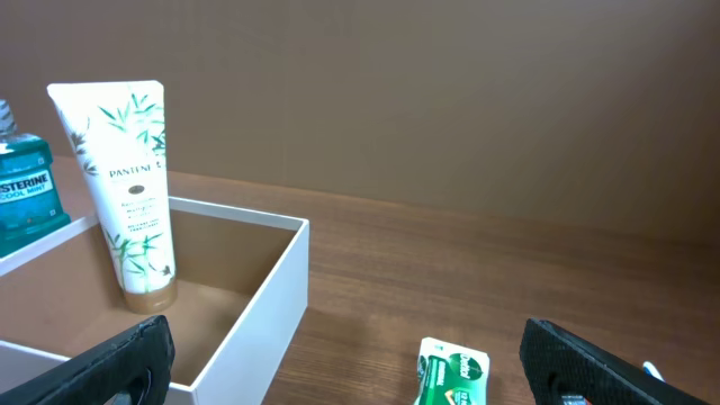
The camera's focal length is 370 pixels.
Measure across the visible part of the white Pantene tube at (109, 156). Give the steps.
Real span ≈ 17.5 cm
Endpoints: (104, 82), (118, 280)
Span in the image = √((118 − 104)² + (280 − 82)²) = 198 px
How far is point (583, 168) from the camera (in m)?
0.562
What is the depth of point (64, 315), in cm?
30.1
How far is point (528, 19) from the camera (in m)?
0.490
